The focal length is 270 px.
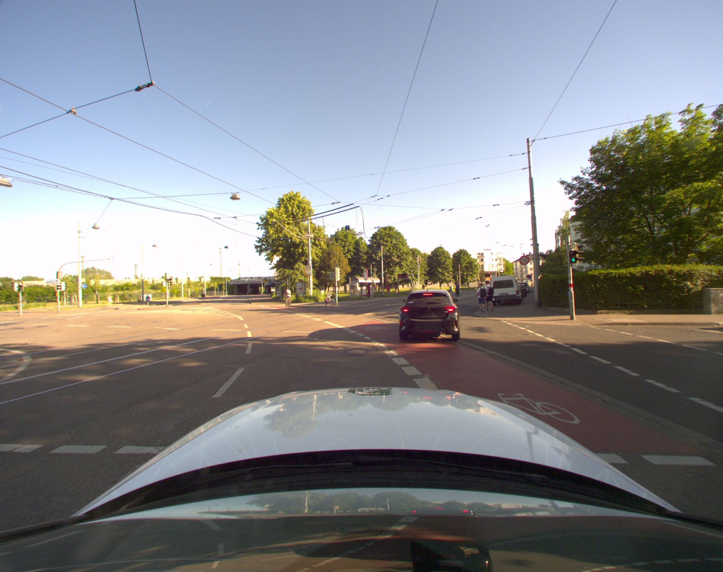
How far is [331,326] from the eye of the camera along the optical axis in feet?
36.6

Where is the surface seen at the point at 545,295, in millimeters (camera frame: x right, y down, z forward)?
(9878, 614, 14937)

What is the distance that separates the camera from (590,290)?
12369 mm

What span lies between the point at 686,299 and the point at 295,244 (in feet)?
117

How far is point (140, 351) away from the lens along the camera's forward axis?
24.1 feet

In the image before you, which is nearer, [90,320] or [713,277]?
[713,277]

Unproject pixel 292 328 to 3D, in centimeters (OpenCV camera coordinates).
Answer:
(-300, 175, 1097)

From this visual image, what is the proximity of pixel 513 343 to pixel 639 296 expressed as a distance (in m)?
9.83

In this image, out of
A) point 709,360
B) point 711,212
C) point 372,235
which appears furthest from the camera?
point 372,235

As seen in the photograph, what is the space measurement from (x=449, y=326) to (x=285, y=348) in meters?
4.36

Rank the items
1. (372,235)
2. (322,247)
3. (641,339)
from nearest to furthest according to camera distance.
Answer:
(641,339) → (322,247) → (372,235)

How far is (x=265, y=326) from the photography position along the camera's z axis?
11629mm

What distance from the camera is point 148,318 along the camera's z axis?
53.1 ft

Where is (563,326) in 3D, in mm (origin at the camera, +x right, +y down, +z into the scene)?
(7272, 1528, 10019)

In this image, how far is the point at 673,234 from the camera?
12941 mm

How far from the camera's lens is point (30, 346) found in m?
8.47

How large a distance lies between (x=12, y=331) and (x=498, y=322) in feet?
72.5

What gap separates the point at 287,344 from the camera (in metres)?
7.64

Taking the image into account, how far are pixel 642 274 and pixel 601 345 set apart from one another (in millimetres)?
8443

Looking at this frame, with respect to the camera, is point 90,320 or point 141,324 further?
point 90,320

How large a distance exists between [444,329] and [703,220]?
564 inches

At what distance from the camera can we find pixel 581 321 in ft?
35.6

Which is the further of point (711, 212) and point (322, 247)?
point (322, 247)
